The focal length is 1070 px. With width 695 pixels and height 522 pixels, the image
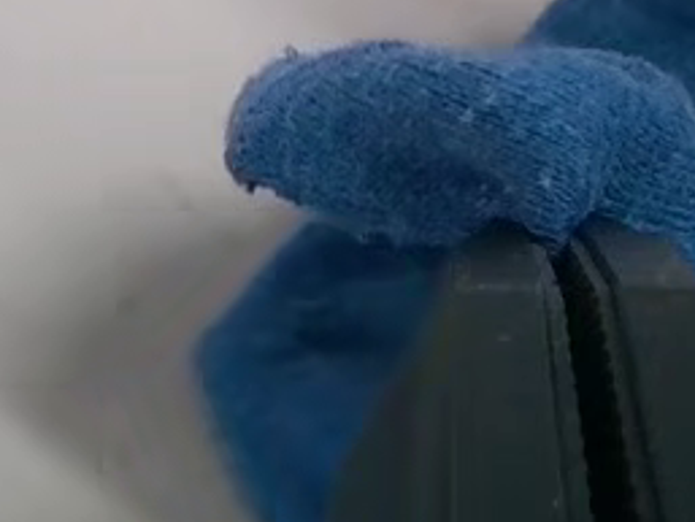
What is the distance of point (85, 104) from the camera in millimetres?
182

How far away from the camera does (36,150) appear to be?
0.172m

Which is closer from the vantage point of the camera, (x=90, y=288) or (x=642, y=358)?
(x=642, y=358)

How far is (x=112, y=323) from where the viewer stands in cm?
14.8

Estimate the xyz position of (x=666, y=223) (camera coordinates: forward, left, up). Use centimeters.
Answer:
(11.4, -3.5, 0.4)

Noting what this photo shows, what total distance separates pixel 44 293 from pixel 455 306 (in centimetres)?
8.8

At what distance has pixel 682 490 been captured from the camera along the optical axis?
6.3 cm

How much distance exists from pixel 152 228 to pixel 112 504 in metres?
0.047

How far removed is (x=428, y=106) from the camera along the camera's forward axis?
0.336 ft

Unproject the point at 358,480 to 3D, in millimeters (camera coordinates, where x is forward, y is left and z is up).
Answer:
(66, -1, -13)

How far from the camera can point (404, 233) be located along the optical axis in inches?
4.41

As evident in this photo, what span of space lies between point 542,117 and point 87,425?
0.072m

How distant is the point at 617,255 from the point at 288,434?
0.062m

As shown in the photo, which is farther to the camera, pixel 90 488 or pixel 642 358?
pixel 90 488

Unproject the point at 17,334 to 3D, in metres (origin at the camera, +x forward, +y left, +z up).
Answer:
(0.145, 0.043, -0.009)

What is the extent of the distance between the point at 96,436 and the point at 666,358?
0.084 meters

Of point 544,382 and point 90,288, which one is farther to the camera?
point 90,288

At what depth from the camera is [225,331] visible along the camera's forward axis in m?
0.148

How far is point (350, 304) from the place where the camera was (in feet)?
0.472

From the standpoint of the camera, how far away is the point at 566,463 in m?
0.065
